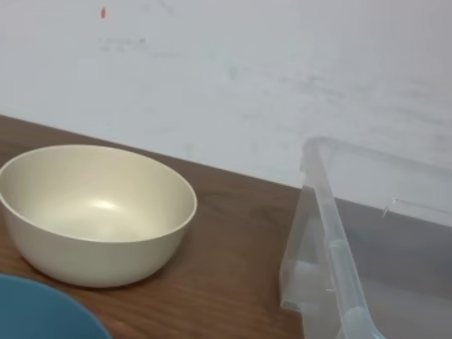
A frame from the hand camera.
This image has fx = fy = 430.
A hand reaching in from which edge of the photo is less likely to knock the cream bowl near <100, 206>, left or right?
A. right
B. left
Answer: A. right
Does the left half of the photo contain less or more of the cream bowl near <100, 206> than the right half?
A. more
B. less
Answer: A. more
